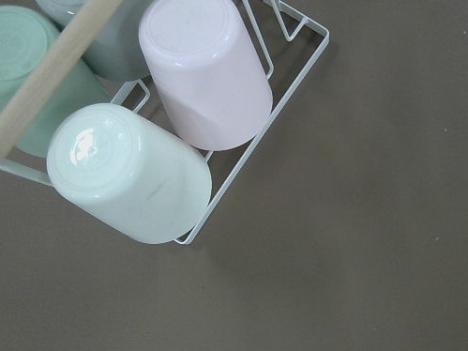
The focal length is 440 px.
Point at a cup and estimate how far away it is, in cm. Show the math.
Location: (207, 73)
Endpoints: (157, 87), (253, 47)
Size in the image = √((253 - 157)² + (87 - 47)²) = 104 px
Real size ≈ 6.2 cm
Depth = focal length × real size / size in the image = 440 × 6.2 / 104 = 26.2 cm
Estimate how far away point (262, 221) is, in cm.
38.1
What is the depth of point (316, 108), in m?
0.393
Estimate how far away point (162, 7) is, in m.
0.241
